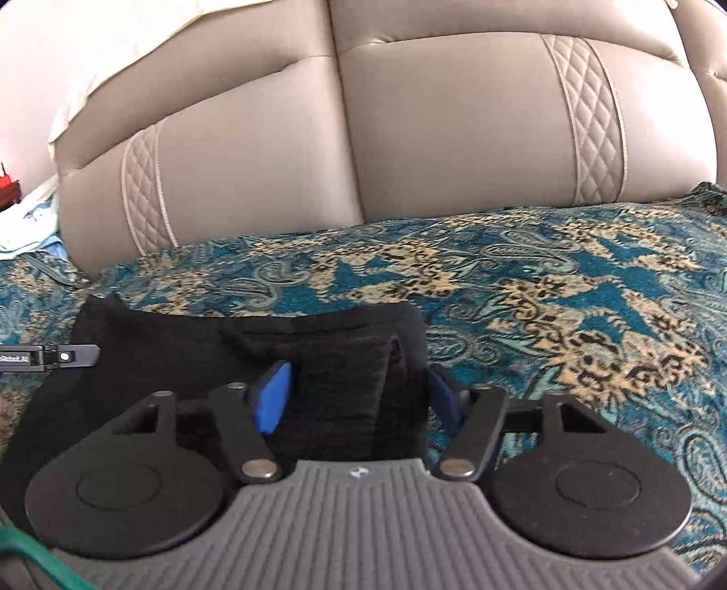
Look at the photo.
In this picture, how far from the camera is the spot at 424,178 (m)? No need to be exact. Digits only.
0.40
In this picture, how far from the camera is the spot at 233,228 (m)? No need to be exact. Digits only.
0.45
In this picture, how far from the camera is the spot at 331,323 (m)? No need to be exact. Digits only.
0.17
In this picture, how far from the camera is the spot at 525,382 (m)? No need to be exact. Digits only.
0.15
